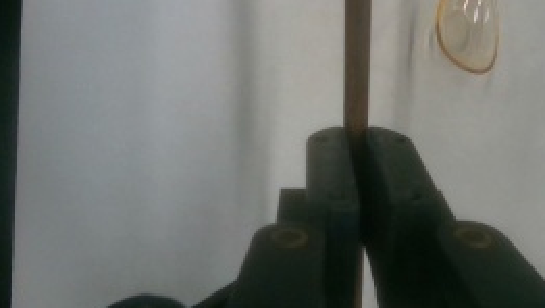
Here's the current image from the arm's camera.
[request] Compare the depth of the thin brown chopstick seen at (x=354, y=9) and the surface at (x=398, y=100). Which is farther?
[reply] The surface at (x=398, y=100)
[request] What's the 3D distance the surface at (x=448, y=80) to the thin brown chopstick seen at (x=354, y=9)?
[reply] About 4 inches
[request] Which object has the greater depth, the surface at (x=502, y=281) or the surface at (x=448, y=80)?
[reply] The surface at (x=448, y=80)
[request] The surface at (x=483, y=111) is how far from the camera?
[reply] About 7 inches
[request] what is distance between the surface at (x=202, y=82) and the surface at (x=450, y=190)
[reply] About 4 inches
